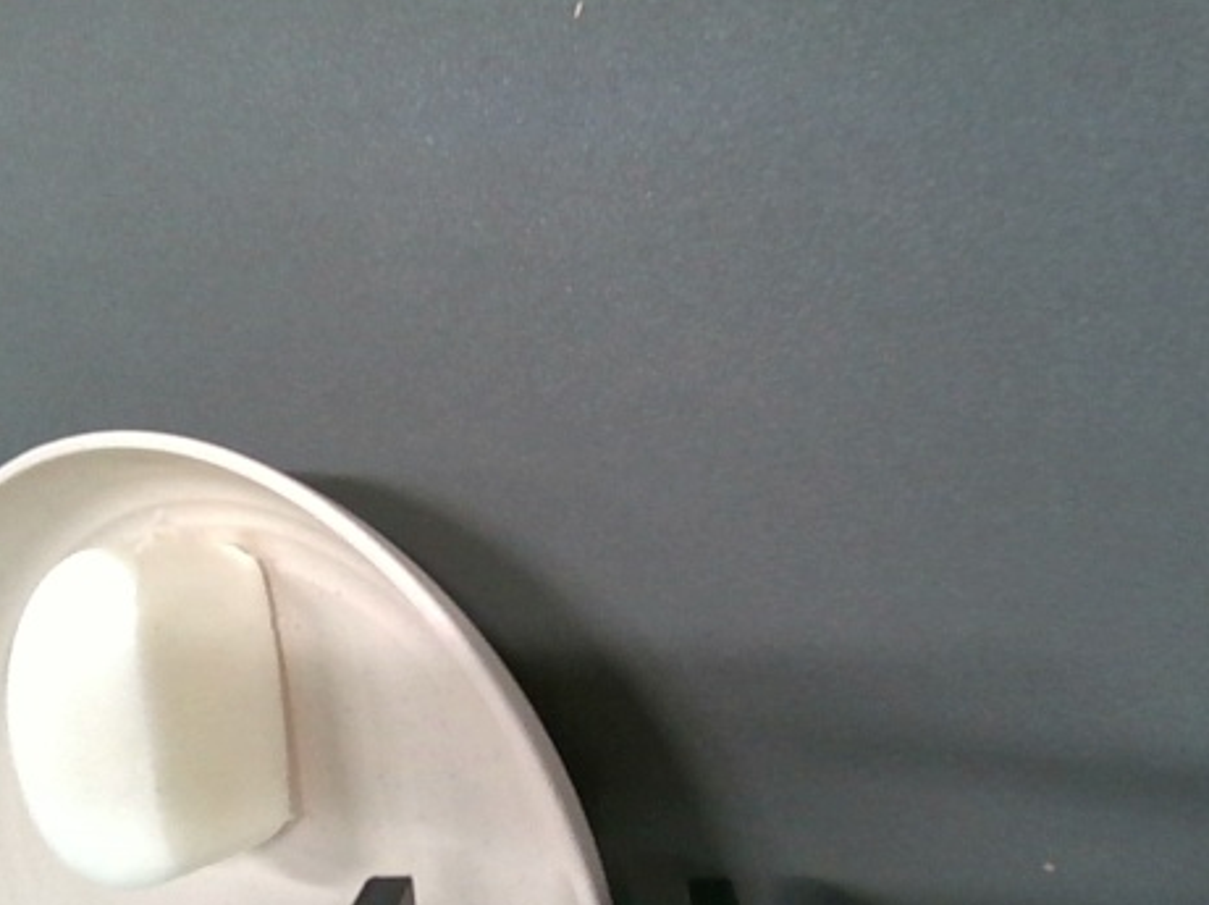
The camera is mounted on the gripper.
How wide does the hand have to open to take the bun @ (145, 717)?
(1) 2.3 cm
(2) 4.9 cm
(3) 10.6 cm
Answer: (2) 4.9 cm
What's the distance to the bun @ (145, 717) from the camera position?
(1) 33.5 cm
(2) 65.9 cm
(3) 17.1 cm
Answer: (3) 17.1 cm
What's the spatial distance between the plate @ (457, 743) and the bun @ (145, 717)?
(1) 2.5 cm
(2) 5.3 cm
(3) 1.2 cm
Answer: (2) 5.3 cm
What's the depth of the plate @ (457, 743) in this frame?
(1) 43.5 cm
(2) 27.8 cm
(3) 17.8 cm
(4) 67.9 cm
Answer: (3) 17.8 cm
